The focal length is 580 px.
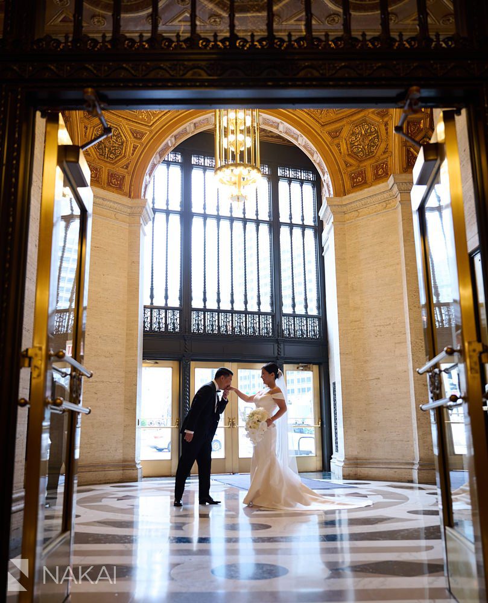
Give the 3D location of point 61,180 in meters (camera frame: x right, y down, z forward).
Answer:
(-0.96, -0.63, 3.03)

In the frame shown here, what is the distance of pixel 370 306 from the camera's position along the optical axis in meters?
11.6

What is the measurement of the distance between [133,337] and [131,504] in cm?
432

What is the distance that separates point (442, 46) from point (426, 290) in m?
1.37

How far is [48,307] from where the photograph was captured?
2.68 m

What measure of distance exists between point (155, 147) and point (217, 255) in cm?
403

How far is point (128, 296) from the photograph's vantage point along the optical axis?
37.6ft

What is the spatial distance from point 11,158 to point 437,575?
341 centimetres

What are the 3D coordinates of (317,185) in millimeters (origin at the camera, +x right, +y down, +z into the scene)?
(2158, -3406, 16953)

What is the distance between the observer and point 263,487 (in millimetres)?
7168

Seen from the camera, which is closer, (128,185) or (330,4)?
(330,4)

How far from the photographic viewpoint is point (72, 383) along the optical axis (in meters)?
3.04

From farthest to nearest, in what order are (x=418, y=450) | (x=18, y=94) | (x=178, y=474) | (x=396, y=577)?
(x=418, y=450), (x=178, y=474), (x=396, y=577), (x=18, y=94)

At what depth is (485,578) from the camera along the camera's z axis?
2.54 meters

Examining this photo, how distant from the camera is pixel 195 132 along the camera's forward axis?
42.1 ft

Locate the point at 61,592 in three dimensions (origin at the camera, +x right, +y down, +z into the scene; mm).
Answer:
(-947, 1513, 3006)

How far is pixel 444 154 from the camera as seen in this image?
3.07m

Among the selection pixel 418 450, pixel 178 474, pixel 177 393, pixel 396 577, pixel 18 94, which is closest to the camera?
pixel 18 94

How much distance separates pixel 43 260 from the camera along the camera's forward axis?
276cm

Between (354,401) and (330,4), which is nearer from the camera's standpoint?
(330,4)

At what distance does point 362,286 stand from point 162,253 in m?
5.57

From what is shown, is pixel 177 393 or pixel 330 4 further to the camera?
pixel 177 393

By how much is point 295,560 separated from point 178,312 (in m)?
10.9
